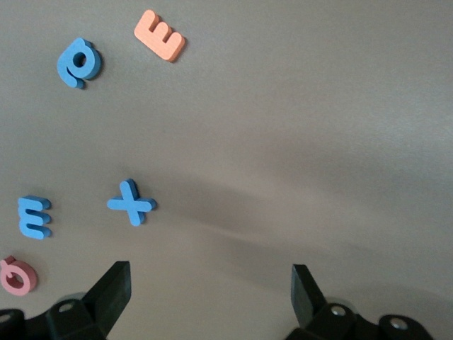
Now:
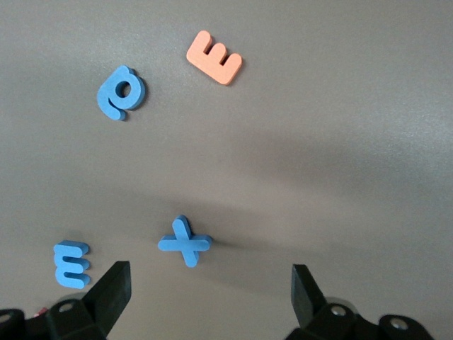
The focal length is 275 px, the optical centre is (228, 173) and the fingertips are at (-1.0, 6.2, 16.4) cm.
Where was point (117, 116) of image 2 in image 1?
[74, 84]
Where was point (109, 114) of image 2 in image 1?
[67, 82]
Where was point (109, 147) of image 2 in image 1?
[68, 112]
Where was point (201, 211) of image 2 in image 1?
[147, 176]
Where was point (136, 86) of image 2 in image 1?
[91, 58]
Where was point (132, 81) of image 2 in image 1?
[87, 53]
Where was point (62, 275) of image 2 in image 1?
[25, 226]
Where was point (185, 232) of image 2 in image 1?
[131, 193]
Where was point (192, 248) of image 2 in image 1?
[137, 208]
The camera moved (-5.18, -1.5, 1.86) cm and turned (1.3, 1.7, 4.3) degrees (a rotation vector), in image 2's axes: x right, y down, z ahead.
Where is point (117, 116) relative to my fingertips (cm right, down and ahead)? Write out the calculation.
Match in image 1: (74, 84)
Lens distortion: small
Without the rotation = (74, 84) rotated by (-1.3, -1.7, -4.3) degrees = (58, 102)
Disparity in x = 58 - 117 = -59 px
Pixels from centre = 58 - 228 = -170 px
Depth = (focal length × move right - pixels from centre × move ahead) / disparity = (275 × (-5.18) - (-170) × 1.86) / (-59) = (-1424.5 - (-316.2)) / (-59) = -1108.3 / (-59) = 18.8 cm
Right of the camera = (x - centre x) × depth / focal length = (117 - 228) × 18.8 / 275 = -7.6 cm
Down from the camera = (y - centre y) × depth / focal length = (116 - 173) × 18.8 / 275 = -3.9 cm
Offset = (right, down, depth) - fingertips = (-7.6, -3.9, 18.8) - (-1.0, 6.2, 16.4) = (-6.6, -10.1, 2.4) cm
Is that point where the fingertips would close? no
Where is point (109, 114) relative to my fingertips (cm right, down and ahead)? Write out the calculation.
Match in image 1: (67, 82)
Lens distortion: small
Without the rotation = (67, 82) rotated by (-1.3, -1.7, -4.3) degrees = (51, 100)
Disparity in x = 51 - 109 = -58 px
Pixels from centre = 51 - 228 = -177 px
Depth = (focal length × move right - pixels from centre × move ahead) / disparity = (275 × (-5.18) - (-177) × 1.86) / (-58) = (-1424.5 - (-329.22)) / (-58) = -1095.28 / (-58) = 18.9 cm
Right of the camera = (x - centre x) × depth / focal length = (109 - 228) × 18.9 / 275 = -8.2 cm
Down from the camera = (y - centre y) × depth / focal length = (114 - 173) × 18.9 / 275 = -4.1 cm
Offset = (right, down, depth) - fingertips = (-8.2, -4.1, 18.9) - (-1.0, 6.2, 16.4) = (-7.2, -10.3, 2.5) cm
Is that point where the fingertips would close? no
